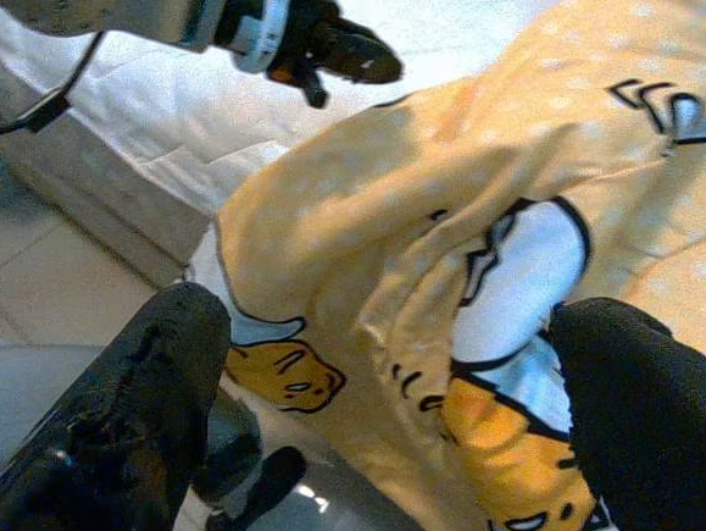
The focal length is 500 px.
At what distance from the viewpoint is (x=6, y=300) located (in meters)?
1.008

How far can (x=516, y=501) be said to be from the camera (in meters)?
0.284

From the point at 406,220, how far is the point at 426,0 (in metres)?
0.287

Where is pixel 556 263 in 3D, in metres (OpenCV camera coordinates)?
(0.110, -0.001, 0.266)

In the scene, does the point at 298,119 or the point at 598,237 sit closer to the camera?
the point at 598,237

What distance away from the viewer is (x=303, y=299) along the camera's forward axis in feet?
1.315

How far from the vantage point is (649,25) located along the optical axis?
304mm

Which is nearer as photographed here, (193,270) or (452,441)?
(452,441)

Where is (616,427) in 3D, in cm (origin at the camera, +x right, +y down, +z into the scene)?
(4.3, 2.7, 8.0)

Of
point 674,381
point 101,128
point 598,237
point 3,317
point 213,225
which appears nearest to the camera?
point 674,381

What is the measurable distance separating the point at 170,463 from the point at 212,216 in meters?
0.442

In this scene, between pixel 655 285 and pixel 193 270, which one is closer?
pixel 655 285

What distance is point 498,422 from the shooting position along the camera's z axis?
282 mm

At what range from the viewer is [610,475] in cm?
8.2

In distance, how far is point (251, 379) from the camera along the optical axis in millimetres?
517

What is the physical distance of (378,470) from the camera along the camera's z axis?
1.724 feet

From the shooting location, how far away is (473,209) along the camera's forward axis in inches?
11.61

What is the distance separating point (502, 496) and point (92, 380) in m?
0.278

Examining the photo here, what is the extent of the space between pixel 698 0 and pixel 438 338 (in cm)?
27.3

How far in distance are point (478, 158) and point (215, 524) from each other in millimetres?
708

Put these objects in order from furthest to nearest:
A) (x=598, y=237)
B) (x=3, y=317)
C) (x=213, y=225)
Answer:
(x=3, y=317) > (x=213, y=225) > (x=598, y=237)

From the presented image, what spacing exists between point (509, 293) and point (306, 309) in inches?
7.41

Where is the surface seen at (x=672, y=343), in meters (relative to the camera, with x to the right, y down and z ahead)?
(0.050, 0.012, 0.076)
